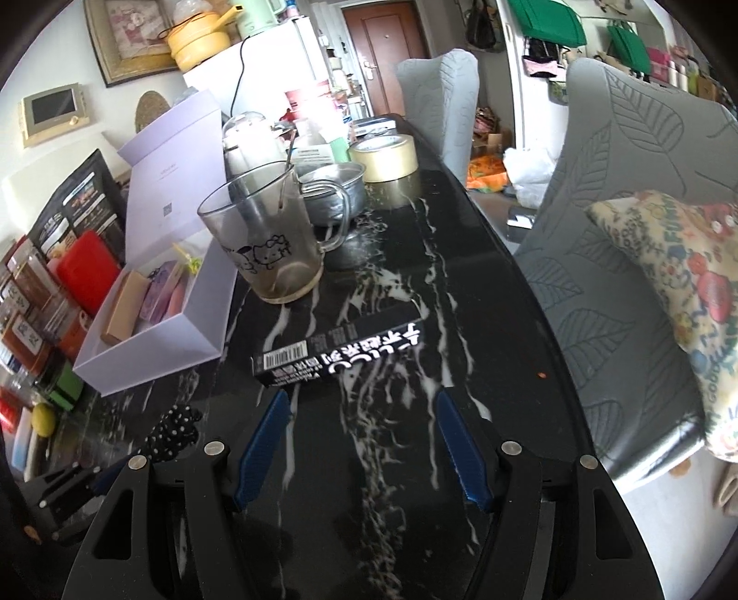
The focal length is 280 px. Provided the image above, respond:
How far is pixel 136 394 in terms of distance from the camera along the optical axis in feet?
0.744

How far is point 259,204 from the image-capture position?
175 millimetres

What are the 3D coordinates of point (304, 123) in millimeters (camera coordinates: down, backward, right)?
(-327, -397, -99)

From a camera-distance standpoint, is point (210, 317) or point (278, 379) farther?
point (210, 317)

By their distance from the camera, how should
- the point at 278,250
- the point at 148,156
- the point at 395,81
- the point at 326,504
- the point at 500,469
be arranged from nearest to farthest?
1. the point at 500,469
2. the point at 326,504
3. the point at 278,250
4. the point at 148,156
5. the point at 395,81

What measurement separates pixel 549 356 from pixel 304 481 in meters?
0.174

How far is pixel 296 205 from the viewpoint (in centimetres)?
20.2

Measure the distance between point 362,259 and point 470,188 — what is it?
68.43 inches

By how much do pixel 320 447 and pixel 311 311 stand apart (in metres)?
0.117

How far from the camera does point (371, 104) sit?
2.912 metres

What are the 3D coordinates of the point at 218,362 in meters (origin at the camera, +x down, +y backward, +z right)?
(0.041, -0.228, -0.128)

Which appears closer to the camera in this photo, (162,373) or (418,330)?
(418,330)

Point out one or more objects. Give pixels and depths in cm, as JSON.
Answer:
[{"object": "black carton", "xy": [339, 353], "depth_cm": 17.8}, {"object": "white box", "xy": [152, 342], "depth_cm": 20.2}, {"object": "mug", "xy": [268, 245], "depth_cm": 20.0}]

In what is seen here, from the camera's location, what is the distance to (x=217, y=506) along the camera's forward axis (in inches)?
2.00

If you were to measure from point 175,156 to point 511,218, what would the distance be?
140.8 centimetres

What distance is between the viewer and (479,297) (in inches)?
8.05

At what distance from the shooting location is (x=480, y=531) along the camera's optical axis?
0.344 ft

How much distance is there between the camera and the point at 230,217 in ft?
0.571
